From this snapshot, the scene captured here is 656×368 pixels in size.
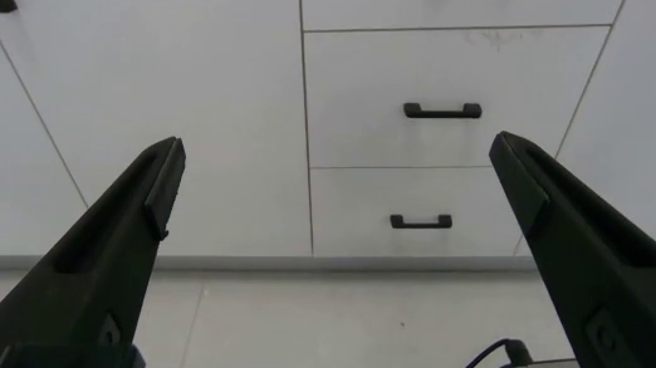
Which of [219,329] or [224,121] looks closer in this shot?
[224,121]

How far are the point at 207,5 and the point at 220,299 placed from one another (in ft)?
1.902

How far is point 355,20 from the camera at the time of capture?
0.507 m

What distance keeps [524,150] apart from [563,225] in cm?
2.9

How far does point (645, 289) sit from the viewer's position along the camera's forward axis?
0.256 feet

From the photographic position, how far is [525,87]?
571 millimetres

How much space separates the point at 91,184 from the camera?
67.8cm

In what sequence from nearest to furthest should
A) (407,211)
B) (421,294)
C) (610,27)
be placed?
(610,27) → (407,211) → (421,294)

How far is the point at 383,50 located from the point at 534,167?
0.452m

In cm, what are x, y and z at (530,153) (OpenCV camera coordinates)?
(5.7, -0.9, 11.9)

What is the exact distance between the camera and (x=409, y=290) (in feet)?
2.821

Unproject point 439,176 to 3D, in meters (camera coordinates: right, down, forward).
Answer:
(0.176, -0.012, 0.670)

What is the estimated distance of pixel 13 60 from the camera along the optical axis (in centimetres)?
54.0

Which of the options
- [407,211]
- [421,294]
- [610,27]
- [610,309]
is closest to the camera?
[610,309]

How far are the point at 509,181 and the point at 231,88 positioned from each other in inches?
19.58

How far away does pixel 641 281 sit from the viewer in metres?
0.080

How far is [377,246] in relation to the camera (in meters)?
0.776

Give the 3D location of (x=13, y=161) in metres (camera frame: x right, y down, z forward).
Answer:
(-0.515, -0.037, 0.651)

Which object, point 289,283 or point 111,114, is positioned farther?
point 289,283

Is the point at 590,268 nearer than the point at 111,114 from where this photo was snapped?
Yes

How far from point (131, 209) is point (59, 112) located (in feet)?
2.029

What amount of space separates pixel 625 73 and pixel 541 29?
146 millimetres

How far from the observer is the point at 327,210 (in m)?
0.713
